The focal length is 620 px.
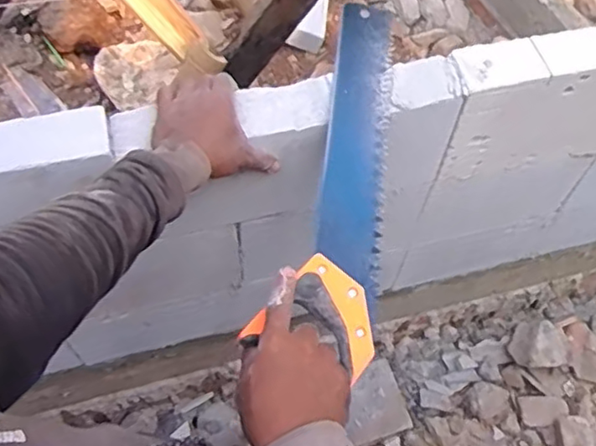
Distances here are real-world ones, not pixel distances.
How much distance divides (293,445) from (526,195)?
73.5 centimetres

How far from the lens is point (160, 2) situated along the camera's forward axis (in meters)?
0.924

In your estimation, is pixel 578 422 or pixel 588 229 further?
pixel 578 422

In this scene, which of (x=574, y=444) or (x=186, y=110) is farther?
(x=574, y=444)

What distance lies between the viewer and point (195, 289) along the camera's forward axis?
3.356ft

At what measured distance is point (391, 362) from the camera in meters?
1.584

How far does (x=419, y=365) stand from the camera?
158.1 cm

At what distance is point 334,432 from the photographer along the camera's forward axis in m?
0.497

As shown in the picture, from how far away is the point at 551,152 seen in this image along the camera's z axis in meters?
0.953

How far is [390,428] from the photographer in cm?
146.5

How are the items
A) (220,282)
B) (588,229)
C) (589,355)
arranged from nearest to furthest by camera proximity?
(220,282), (588,229), (589,355)

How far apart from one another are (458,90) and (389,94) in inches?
3.47

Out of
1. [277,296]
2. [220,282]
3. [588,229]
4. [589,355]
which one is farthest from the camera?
[589,355]

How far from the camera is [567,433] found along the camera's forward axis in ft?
4.754

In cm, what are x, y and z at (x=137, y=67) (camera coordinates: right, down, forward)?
(-43.3, -42.3, 172.0)

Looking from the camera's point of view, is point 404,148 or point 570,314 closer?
point 404,148

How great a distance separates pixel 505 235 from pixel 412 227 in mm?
258

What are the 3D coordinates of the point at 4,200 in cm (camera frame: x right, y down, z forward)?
(-32.4, -2.5, 71.2)

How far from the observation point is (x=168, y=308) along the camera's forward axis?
1048 millimetres

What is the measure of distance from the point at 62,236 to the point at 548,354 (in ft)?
4.204

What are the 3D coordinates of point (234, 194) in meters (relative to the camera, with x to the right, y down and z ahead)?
(-0.083, -0.037, 0.823)

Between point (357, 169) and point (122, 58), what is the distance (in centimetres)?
122.7

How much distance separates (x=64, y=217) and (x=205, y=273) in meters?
0.441
